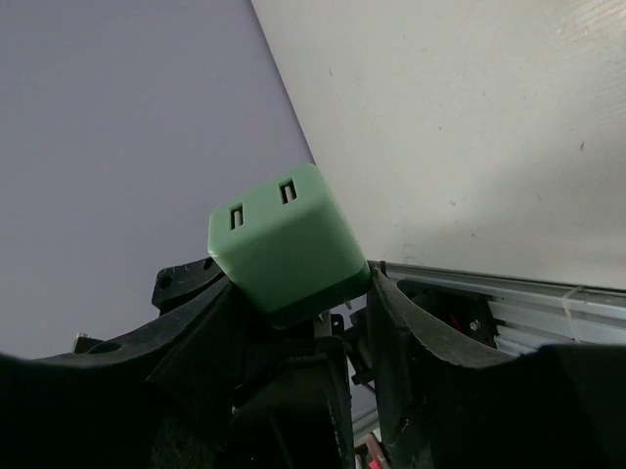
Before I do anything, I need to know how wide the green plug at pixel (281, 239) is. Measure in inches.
1.6 inches
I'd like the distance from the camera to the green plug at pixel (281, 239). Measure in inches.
4.4 inches
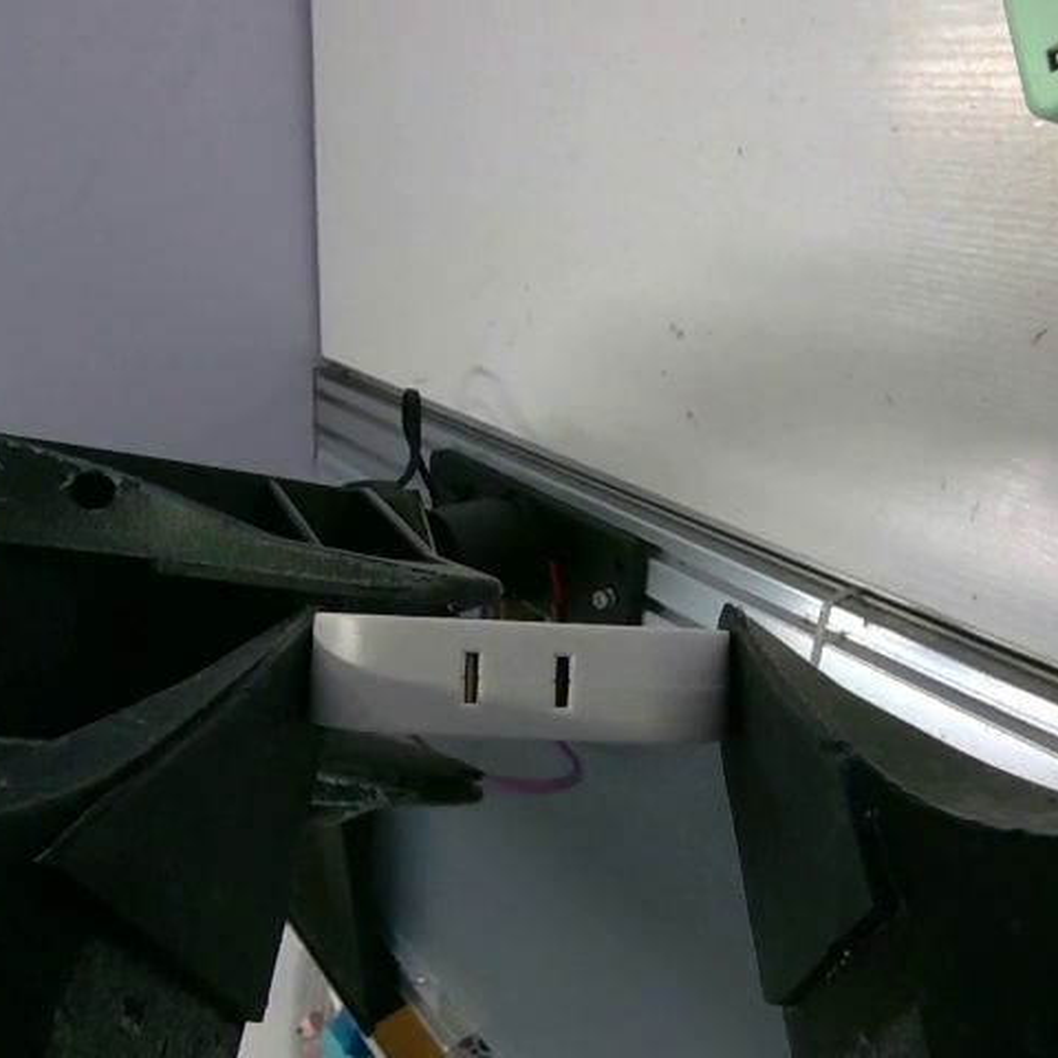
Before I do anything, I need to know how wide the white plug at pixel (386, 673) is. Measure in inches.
0.6 inches
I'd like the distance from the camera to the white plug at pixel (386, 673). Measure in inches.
4.9 inches
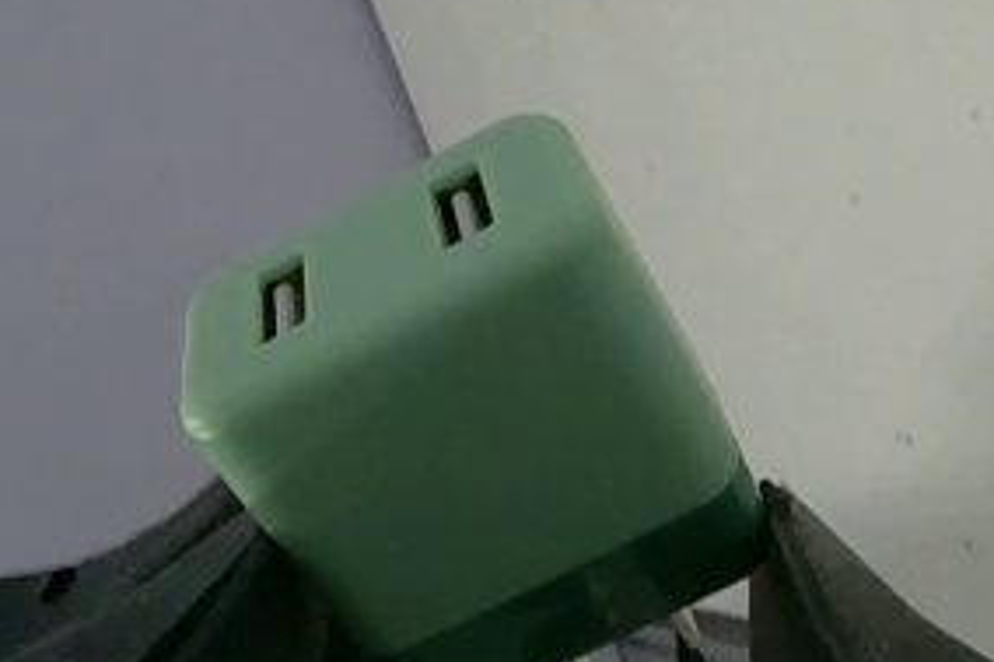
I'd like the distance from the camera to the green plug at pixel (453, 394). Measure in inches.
4.6 inches
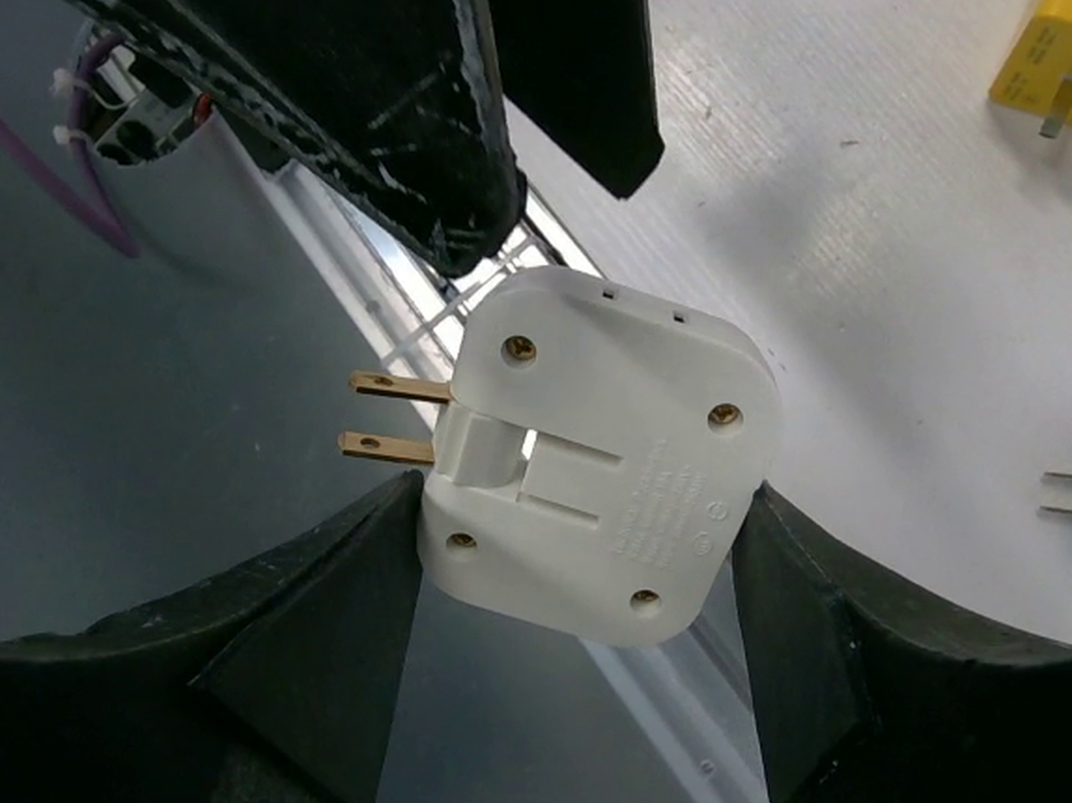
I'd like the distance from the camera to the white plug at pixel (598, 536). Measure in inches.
5.3 inches
